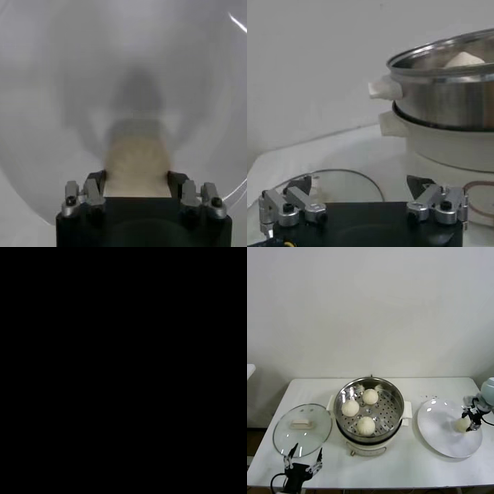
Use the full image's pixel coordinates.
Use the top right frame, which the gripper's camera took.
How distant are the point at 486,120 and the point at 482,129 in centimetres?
1.1

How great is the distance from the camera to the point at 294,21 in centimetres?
60.2

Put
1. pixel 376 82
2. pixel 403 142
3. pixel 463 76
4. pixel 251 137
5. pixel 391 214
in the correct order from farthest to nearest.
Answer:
pixel 251 137 → pixel 403 142 → pixel 376 82 → pixel 463 76 → pixel 391 214

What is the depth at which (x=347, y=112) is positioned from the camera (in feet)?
2.340

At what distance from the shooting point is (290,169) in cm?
57.1

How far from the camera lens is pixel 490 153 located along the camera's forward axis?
0.907 ft

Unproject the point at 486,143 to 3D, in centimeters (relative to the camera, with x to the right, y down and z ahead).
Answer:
(12.6, 2.2, 27.2)

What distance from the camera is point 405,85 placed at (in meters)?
0.316

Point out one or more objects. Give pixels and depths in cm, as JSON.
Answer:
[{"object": "cover", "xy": [252, 217], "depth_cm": 42.5}, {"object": "steamer", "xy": [490, 97], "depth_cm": 24.9}]

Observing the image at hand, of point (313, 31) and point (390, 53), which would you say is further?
point (390, 53)

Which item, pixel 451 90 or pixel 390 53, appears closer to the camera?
pixel 451 90

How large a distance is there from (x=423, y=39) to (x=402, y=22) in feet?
0.253

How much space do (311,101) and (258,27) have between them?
23.8cm

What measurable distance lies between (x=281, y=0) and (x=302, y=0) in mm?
53

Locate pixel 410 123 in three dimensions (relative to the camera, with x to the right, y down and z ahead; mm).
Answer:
(52, 0, 330)

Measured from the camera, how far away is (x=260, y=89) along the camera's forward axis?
2.102 feet

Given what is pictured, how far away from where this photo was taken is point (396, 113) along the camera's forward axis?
36.9 cm

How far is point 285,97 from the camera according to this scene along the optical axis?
0.662 meters
